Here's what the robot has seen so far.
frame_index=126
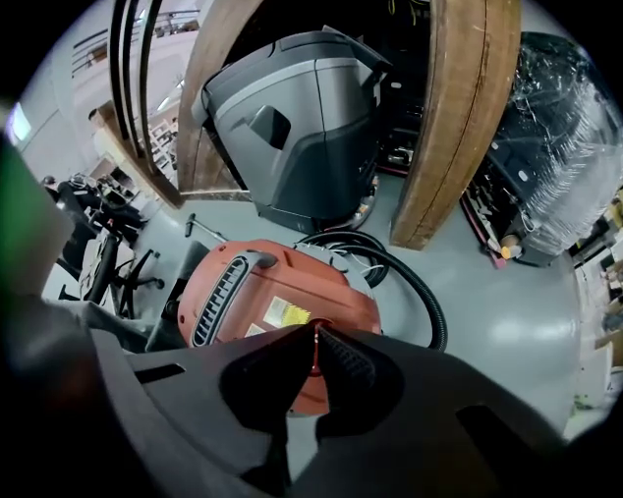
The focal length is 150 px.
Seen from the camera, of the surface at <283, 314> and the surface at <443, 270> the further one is the surface at <443, 270>.
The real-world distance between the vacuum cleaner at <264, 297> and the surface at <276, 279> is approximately 0.025 m.
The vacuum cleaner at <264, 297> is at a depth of 0.167 m.
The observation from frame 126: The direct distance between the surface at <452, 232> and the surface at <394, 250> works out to 0.377 m.
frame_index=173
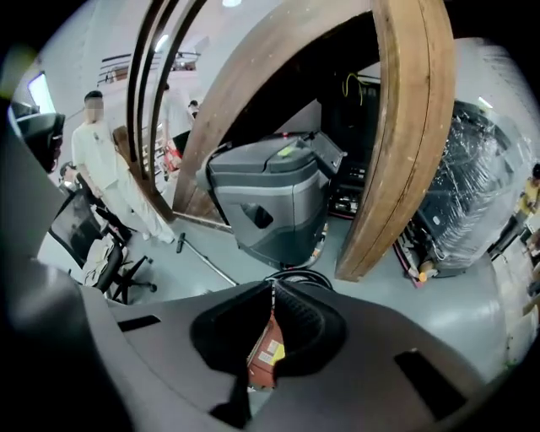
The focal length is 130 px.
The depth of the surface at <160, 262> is 1.045 m.
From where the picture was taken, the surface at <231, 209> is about 0.628 m away.
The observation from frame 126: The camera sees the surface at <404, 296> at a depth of 0.528 m.
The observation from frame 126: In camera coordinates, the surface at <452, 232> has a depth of 0.601 m.
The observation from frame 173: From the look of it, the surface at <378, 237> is 0.395 m from the camera.
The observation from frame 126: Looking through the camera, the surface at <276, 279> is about 0.174 m away.
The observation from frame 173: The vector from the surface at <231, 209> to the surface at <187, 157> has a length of 0.519 m.
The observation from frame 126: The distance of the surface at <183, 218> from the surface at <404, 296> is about 1.784 m.
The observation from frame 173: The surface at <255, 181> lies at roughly 0.422 m from the camera.
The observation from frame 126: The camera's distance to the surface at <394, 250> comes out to 0.629 m.
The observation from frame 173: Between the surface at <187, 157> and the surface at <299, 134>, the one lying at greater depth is the surface at <187, 157>.
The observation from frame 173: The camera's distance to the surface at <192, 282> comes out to 0.872 m.
